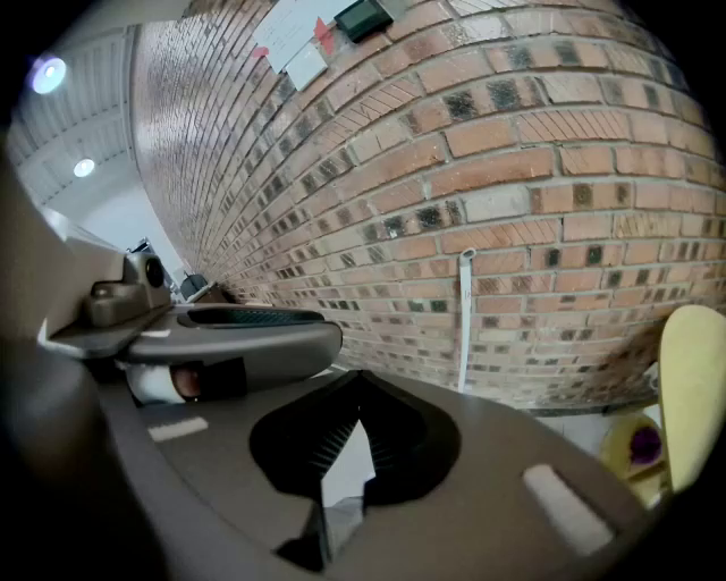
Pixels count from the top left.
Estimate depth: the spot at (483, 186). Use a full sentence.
In camera coordinates, the spot at (483, 186) has a depth of 23.8cm.
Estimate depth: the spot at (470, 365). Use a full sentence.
In camera coordinates, the spot at (470, 365) has a depth of 52.4cm.
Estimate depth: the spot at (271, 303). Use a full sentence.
In camera coordinates, the spot at (271, 303) has a depth of 104.9cm.
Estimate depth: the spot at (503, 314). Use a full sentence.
In camera coordinates, the spot at (503, 314) has a depth of 35.8cm.
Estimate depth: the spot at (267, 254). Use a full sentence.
In camera coordinates, the spot at (267, 254) has a depth of 70.9cm.
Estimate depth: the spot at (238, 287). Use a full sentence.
In camera coordinates, the spot at (238, 287) has a depth of 126.5cm.
